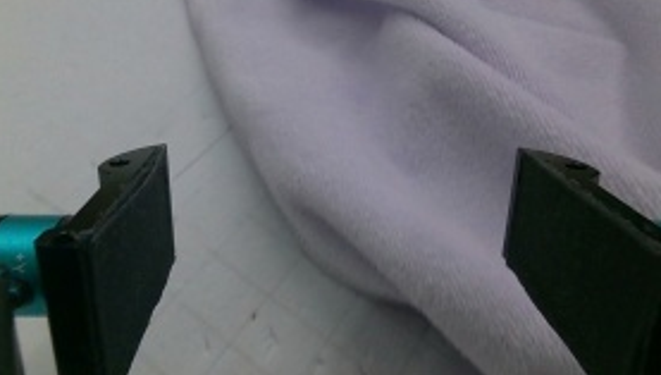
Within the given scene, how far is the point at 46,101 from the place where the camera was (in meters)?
0.203

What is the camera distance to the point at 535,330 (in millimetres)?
146

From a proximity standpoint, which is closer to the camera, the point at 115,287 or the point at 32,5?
the point at 115,287

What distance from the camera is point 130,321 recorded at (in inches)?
3.11

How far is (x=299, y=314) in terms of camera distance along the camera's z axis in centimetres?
17.0

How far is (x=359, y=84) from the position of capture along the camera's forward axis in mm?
224

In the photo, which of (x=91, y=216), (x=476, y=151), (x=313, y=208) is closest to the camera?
(x=91, y=216)

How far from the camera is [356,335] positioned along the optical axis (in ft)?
0.556

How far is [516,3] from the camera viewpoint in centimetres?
26.0

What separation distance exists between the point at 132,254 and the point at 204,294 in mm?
93

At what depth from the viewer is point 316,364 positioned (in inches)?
6.40

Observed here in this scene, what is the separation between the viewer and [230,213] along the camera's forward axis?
0.187m

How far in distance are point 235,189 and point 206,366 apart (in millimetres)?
64

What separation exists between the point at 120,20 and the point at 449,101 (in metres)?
0.156

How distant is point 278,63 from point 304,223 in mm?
79

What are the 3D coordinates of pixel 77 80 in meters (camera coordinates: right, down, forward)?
(-0.108, -0.046, 0.211)

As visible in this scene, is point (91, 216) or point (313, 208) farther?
point (313, 208)

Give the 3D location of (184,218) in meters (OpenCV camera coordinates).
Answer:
(-0.052, 0.011, 0.183)

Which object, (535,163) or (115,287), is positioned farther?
(535,163)

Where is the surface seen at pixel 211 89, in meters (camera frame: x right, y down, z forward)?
(-0.052, -0.042, 0.219)

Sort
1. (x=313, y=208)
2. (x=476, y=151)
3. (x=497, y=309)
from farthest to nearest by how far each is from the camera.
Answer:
(x=476, y=151) > (x=313, y=208) > (x=497, y=309)

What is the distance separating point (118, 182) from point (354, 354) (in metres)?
0.107
